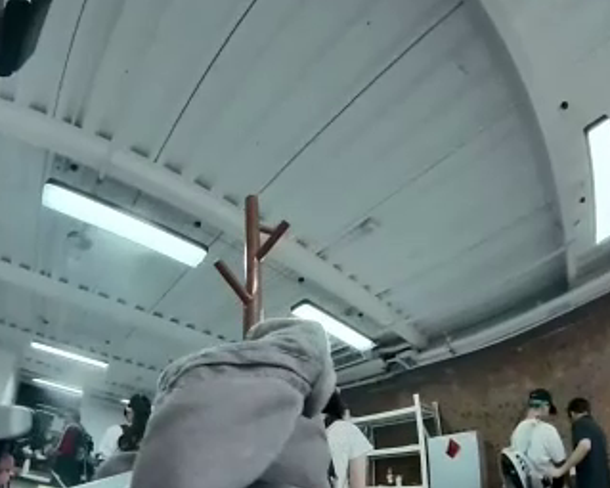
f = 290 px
- closer one (the wooden coat rack at 251,255, the spot at 163,282): wooden coat rack at 251,255
- range to the spot at 368,266 (cm): 280
- range the spot at 329,282 to the spot at 446,444 (cm): 205
- the spot at 196,171 observed depth (cm): 187
- more distant of the spot at 329,282 / the spot at 203,73: spot at 329,282
- range to the spot at 446,444 (cm): 257
